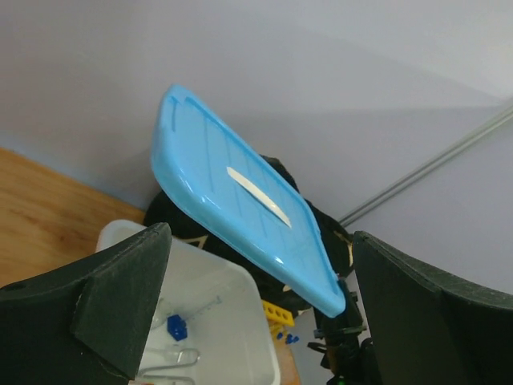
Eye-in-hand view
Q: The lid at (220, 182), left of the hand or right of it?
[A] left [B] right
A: [A] left
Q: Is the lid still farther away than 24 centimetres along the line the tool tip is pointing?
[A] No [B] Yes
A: [A] No
